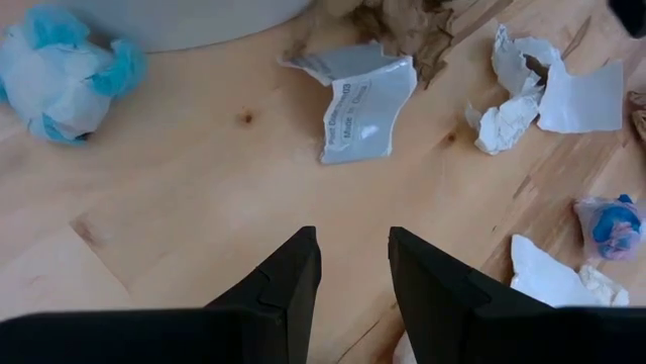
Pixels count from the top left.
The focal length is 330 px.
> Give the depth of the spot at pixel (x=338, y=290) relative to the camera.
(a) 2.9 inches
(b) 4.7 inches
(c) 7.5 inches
(c) 7.5 inches
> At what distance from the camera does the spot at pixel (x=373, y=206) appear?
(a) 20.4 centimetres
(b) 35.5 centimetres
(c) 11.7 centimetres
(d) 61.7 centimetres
(a) 20.4 centimetres
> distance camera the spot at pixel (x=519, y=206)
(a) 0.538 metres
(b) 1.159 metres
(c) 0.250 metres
(c) 0.250 metres
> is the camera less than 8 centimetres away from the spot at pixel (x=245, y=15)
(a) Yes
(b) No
(b) No
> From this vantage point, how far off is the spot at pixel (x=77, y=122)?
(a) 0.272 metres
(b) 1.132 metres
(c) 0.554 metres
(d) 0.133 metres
(d) 0.133 metres
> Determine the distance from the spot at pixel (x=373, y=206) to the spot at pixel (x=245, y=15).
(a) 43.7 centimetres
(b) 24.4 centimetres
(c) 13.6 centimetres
(c) 13.6 centimetres
